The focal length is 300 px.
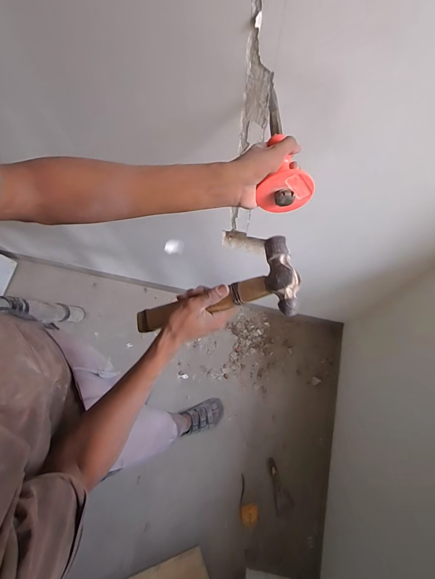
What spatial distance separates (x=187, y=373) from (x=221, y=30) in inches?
50.51

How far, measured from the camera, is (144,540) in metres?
1.224

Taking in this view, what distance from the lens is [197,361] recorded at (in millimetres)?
1469

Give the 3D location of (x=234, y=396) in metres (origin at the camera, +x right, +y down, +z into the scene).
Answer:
(0.079, 0.505, 1.404)

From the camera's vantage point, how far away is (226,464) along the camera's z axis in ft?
4.372

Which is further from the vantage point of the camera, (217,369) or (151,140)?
(217,369)

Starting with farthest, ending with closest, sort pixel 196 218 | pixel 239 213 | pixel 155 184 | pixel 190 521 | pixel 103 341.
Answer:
pixel 103 341, pixel 190 521, pixel 196 218, pixel 239 213, pixel 155 184

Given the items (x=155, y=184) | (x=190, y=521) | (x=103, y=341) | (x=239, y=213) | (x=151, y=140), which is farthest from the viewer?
(x=103, y=341)

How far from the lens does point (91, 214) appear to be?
0.394 meters

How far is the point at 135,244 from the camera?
1.148m

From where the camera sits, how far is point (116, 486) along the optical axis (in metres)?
1.353

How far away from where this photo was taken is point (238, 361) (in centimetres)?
146.1

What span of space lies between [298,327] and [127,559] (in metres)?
1.213

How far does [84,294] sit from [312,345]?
119.2 cm

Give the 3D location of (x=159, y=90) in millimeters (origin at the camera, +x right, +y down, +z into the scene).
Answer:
(-93, -321, 502)

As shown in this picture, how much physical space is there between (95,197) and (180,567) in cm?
140.7

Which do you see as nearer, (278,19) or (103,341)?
(278,19)

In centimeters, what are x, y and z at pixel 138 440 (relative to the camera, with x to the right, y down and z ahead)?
(-18.7, 36.3, 72.1)

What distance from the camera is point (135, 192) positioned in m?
0.381

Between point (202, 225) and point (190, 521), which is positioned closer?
point (202, 225)

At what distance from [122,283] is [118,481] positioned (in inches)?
36.84

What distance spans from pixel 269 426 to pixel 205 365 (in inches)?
15.76

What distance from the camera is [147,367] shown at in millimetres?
458
